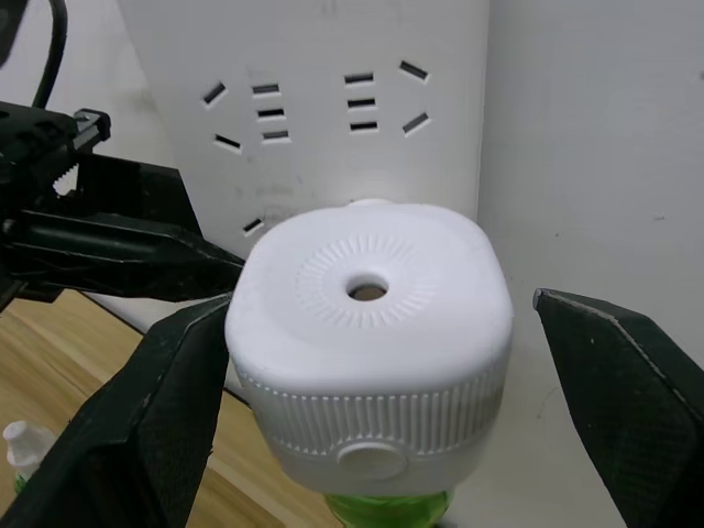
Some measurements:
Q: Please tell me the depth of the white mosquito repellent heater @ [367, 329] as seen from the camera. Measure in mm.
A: About 77 mm.
